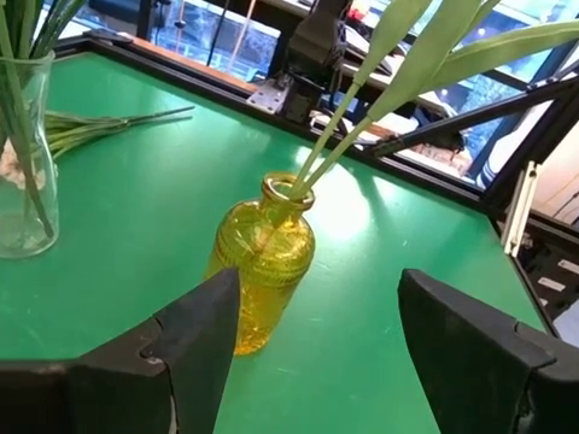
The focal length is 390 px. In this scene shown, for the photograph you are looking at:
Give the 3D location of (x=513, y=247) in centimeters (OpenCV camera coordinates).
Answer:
(33.1, 4.6, 58.8)

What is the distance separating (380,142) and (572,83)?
271mm

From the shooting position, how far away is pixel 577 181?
300.1cm

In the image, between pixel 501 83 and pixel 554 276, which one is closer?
pixel 554 276

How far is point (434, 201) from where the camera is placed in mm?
644

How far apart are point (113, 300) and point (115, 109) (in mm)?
324

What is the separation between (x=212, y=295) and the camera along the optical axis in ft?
0.28

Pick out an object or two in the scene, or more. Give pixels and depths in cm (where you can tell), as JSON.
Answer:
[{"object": "yellow vase", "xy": [263, 259], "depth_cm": 22.9}, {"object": "clear vase", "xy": [5, 157]}]

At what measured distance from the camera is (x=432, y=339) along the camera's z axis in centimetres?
8.5

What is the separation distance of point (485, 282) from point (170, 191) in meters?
0.39

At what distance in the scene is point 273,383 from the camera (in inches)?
10.55

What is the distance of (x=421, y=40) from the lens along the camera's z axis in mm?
173

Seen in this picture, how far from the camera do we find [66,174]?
0.36 meters

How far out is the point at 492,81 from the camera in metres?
2.88

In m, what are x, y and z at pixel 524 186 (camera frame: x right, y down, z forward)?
(0.361, -0.047, 0.614)

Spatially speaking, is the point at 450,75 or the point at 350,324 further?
the point at 350,324

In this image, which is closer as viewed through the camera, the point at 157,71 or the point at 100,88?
the point at 100,88

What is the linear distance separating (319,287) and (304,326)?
0.176ft
